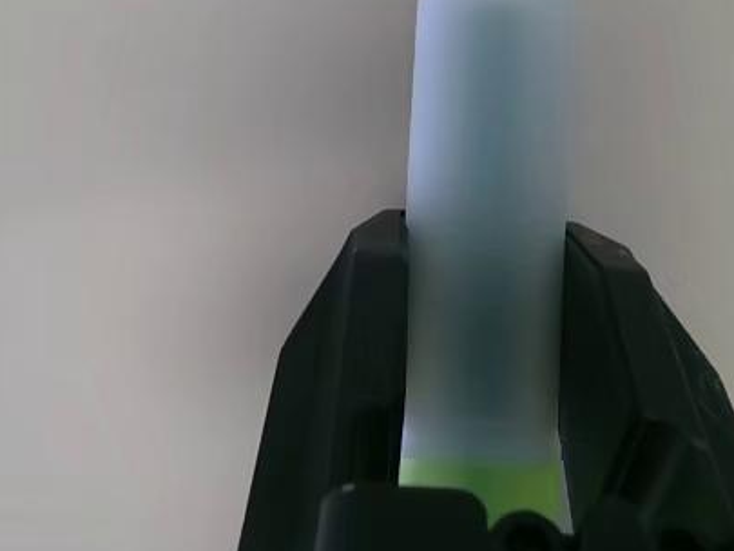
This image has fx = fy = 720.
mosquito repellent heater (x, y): not found
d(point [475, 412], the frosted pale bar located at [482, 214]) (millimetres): 31
